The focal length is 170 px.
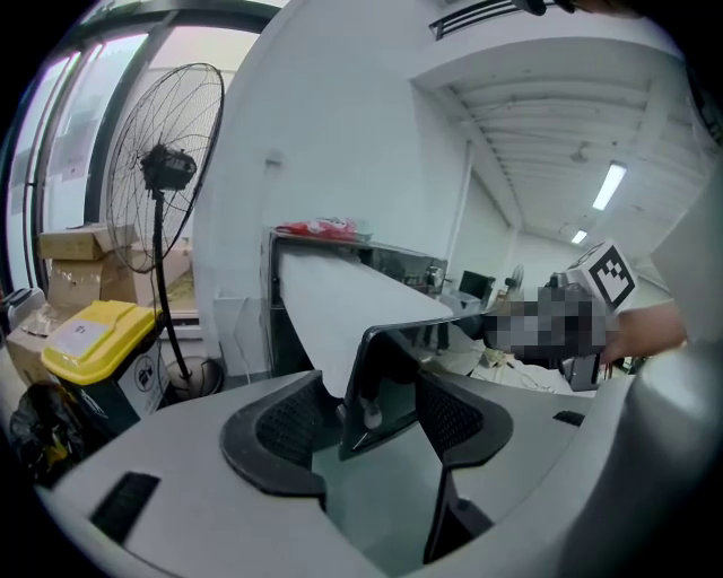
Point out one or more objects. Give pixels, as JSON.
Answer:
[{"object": "standing fan", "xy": [170, 169]}]

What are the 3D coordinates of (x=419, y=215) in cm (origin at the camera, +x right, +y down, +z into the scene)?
(50.3, -69.4, 150.6)

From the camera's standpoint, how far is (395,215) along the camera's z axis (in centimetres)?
134.1

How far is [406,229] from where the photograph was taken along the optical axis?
4.813ft

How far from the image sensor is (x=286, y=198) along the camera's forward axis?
84.7 cm

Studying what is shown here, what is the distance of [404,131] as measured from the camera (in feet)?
3.59

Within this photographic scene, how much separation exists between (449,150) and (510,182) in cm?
219.1

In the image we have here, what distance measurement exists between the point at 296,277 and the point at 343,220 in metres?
0.36

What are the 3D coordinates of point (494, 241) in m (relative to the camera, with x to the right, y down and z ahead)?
(2.894, -1.076, 3.283)

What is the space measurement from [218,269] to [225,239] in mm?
164

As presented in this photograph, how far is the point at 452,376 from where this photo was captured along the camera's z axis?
0.250ft

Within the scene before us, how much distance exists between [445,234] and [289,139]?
5.863ft

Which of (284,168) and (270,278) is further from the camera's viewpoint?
(284,168)

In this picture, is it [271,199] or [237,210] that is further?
[271,199]

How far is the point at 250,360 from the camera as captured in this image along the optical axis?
2.710 ft

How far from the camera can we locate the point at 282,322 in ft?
1.01

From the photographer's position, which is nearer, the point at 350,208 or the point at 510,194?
the point at 350,208

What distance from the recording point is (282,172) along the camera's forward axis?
0.78 m
